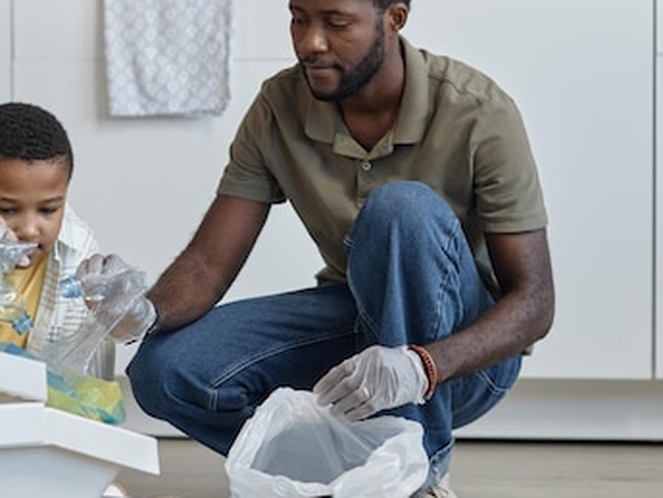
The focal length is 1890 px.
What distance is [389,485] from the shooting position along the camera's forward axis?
2.45 meters

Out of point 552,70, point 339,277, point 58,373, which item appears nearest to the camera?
point 58,373

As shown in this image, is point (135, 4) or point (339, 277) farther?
point (135, 4)

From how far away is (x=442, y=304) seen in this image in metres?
2.63

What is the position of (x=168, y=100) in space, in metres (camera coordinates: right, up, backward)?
(-0.32, 0.29, -3.72)

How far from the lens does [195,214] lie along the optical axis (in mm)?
3774

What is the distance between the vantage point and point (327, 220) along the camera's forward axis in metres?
2.84

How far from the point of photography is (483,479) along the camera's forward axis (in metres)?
3.33

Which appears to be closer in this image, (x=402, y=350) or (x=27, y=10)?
(x=402, y=350)

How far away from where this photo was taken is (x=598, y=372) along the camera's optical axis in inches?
147

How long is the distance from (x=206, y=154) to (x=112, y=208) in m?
0.22

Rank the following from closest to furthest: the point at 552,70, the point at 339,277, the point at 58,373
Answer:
the point at 58,373 → the point at 339,277 → the point at 552,70

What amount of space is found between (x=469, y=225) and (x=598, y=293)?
0.97 m

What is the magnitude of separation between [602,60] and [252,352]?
121cm

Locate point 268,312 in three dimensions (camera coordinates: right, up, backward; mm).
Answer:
(-96, -96, -2873)

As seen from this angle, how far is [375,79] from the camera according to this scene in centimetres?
276

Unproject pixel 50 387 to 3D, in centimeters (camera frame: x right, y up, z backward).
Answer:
(-35, -17, -232)

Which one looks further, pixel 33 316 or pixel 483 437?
pixel 483 437

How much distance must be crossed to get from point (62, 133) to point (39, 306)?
0.84 ft

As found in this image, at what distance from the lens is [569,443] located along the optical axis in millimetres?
3817

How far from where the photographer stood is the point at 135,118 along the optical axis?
3.76 meters

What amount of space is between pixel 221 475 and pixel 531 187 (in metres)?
0.93

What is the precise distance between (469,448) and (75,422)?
160 cm
